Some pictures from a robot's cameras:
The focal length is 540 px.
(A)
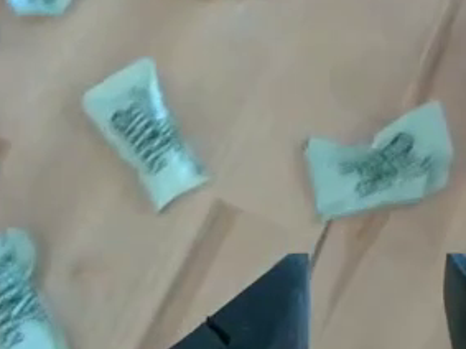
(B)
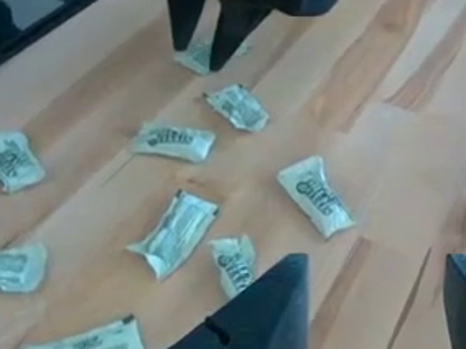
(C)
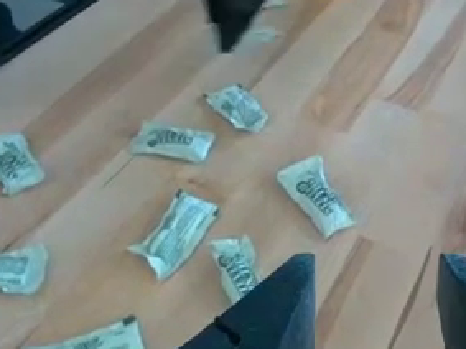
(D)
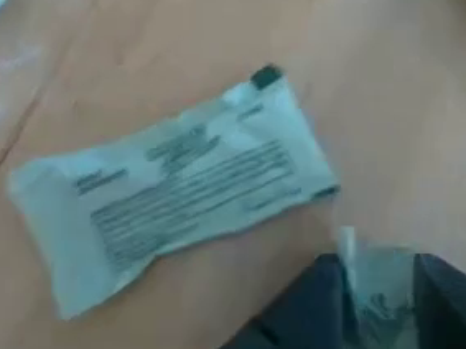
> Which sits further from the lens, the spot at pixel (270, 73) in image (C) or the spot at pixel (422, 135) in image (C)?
spot at pixel (270, 73) in image (C)
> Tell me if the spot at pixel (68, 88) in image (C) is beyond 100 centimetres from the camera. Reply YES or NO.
NO
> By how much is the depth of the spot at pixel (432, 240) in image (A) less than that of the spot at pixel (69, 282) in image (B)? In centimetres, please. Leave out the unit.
13.4
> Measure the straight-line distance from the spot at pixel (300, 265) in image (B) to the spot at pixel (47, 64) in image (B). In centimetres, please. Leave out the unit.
40.6
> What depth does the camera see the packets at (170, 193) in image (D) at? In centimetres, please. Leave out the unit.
11.1
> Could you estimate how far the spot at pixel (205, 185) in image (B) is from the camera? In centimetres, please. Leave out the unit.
36.6
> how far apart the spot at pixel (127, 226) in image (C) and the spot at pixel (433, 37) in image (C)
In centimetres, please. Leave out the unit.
31.1
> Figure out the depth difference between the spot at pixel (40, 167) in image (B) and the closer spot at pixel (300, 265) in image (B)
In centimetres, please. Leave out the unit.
28.1
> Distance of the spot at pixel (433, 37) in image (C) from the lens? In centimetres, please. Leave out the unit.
46.2
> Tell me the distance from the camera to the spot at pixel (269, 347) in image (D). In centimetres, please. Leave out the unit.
6.7
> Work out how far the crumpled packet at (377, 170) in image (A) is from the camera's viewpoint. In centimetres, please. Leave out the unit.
19.8
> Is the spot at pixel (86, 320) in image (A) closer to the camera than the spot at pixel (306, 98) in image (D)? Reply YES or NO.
NO
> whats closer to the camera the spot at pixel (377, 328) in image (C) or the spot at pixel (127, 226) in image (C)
spot at pixel (377, 328) in image (C)
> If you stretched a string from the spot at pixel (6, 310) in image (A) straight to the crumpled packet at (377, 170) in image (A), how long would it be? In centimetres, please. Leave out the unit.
14.0
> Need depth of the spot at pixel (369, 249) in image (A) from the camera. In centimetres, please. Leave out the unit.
19.4
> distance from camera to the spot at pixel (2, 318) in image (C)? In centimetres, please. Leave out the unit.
31.4
